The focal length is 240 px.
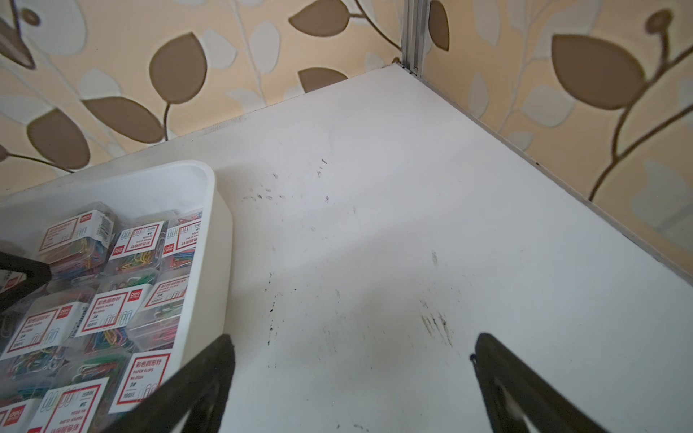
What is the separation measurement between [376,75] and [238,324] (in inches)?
18.60

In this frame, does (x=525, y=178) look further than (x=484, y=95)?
No

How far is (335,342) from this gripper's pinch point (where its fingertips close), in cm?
12.6

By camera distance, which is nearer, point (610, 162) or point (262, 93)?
point (610, 162)

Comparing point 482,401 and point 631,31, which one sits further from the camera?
point 631,31

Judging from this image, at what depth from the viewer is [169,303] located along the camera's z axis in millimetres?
209

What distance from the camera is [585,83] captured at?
0.918ft

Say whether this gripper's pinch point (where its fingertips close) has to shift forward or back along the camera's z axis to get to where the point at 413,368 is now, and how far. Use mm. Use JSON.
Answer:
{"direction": "forward", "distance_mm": 95}

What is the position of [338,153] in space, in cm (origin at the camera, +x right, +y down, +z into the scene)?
(-2.0, -8.1, 36.0)

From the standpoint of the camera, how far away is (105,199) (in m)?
0.27

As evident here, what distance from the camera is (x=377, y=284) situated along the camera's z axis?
9.21 inches

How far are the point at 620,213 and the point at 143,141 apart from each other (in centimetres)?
73.4

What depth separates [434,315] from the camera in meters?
0.21

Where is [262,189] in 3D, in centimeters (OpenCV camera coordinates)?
(-12.3, -2.9, 33.4)

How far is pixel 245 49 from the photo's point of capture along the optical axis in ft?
1.37

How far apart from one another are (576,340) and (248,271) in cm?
29.6

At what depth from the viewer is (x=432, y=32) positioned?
1.584 feet

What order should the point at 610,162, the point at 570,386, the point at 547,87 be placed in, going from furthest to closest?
1. the point at 547,87
2. the point at 610,162
3. the point at 570,386

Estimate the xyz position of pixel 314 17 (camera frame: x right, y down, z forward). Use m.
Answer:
(-0.066, -0.319, 0.427)

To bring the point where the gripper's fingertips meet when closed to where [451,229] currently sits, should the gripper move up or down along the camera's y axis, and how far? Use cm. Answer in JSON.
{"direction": "up", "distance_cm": 3.4}

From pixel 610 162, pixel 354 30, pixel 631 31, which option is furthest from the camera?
pixel 354 30

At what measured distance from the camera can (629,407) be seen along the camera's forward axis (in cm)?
16.2

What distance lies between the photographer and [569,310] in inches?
7.88

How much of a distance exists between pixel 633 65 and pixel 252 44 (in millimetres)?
502

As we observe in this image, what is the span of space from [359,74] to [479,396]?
1.752ft

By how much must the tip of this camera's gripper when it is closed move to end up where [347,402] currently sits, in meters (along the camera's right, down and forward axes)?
(-0.005, 0.083, 0.088)

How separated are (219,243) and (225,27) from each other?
349 millimetres
